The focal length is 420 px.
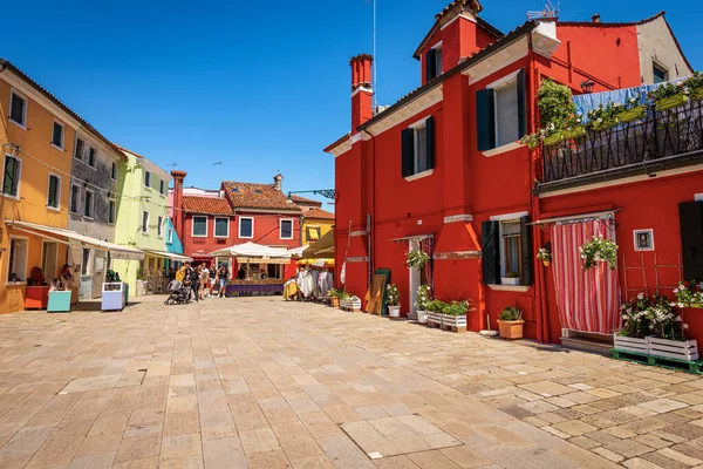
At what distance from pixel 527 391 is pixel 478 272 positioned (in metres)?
4.97

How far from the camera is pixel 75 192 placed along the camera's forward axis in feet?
61.0

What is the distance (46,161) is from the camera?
16016 millimetres

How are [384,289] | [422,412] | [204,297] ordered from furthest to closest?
[204,297], [384,289], [422,412]

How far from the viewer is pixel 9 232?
1393cm

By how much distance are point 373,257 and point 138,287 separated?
1627 cm

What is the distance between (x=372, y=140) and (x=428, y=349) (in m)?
9.67

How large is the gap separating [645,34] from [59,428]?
55.3 ft

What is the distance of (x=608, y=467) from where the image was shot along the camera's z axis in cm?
336

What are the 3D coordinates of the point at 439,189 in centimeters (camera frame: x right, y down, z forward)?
(252, -129, 1205)

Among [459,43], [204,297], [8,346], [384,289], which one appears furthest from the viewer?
[204,297]

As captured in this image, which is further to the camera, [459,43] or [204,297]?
[204,297]

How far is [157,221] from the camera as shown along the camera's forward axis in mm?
28047

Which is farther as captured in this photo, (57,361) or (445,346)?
(445,346)

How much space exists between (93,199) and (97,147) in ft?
8.90

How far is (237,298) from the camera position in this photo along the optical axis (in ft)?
72.1

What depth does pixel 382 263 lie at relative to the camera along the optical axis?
1483 centimetres

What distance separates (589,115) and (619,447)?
645 cm

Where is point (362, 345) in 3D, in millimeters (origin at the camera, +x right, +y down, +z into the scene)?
(228, 2267, 8648)

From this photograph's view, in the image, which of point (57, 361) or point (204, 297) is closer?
point (57, 361)

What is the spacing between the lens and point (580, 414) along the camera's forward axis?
4547 mm

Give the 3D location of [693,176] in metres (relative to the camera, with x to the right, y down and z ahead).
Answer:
(5.42, -0.92, 6.70)

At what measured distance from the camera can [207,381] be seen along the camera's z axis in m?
5.86
